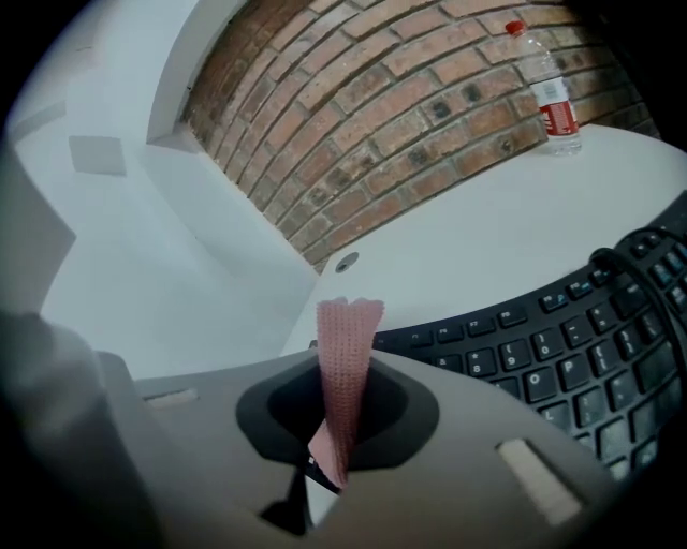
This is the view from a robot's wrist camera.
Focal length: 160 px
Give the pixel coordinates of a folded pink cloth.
347,349
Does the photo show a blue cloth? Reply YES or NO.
NO
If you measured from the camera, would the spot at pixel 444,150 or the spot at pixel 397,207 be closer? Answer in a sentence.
Measured from the camera, the closer of the spot at pixel 444,150 and the spot at pixel 397,207 is the spot at pixel 444,150.
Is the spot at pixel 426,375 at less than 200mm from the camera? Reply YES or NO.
YES
